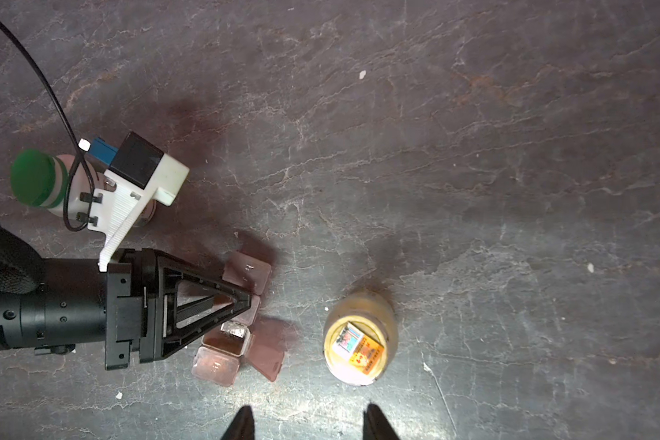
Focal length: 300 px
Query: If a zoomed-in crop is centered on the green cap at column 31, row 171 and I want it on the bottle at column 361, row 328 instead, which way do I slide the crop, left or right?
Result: right
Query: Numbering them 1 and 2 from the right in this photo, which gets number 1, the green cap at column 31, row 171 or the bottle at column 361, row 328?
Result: the bottle
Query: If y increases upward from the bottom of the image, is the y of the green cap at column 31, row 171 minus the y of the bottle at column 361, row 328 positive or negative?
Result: positive
